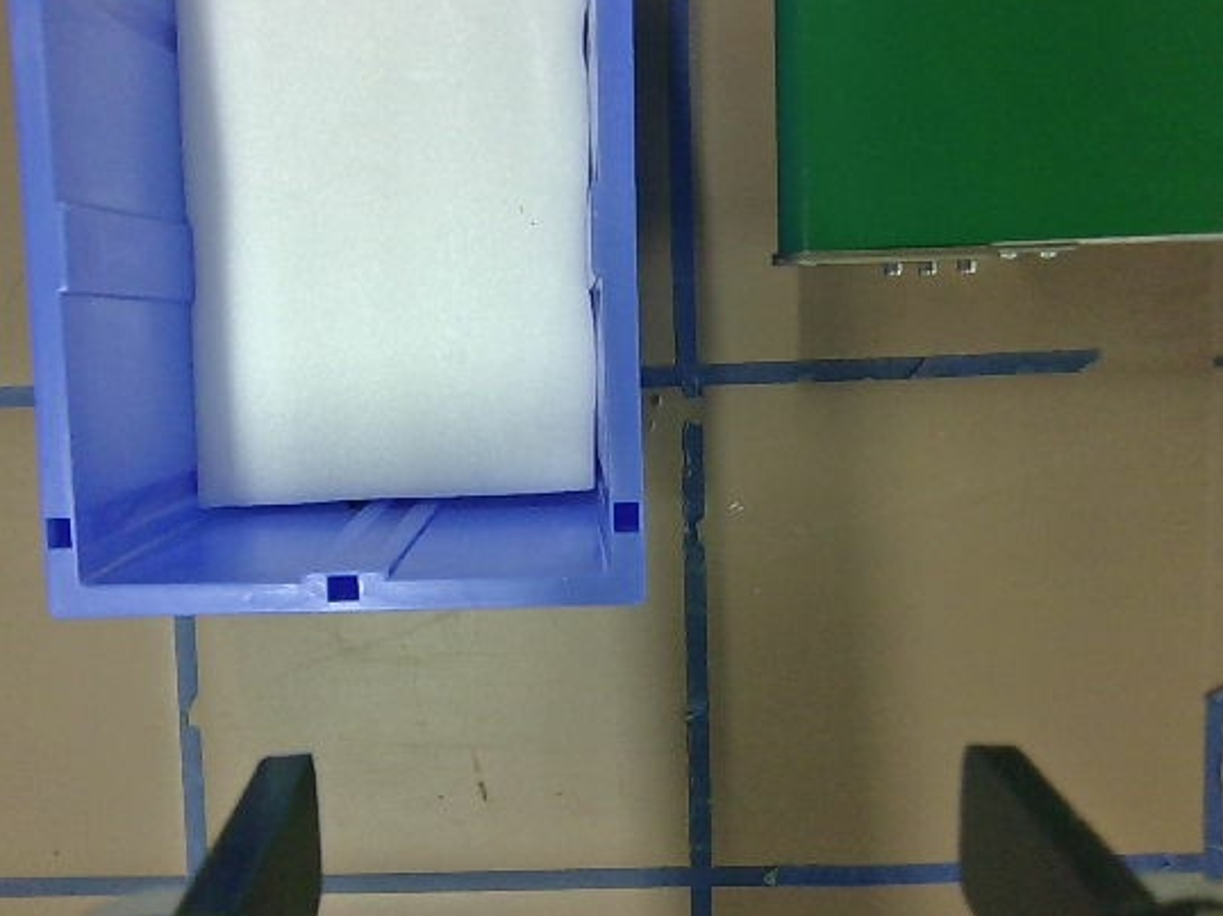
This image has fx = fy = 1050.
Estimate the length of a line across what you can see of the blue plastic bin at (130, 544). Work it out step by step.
Actual span: about 19.9 cm
Edges: (27, 234), (632, 222)
Span in pixels = sqrt((632 - 27)^2 + (234 - 222)^2) = 605 px
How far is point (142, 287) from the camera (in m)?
0.404
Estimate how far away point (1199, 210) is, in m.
0.397
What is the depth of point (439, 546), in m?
0.393
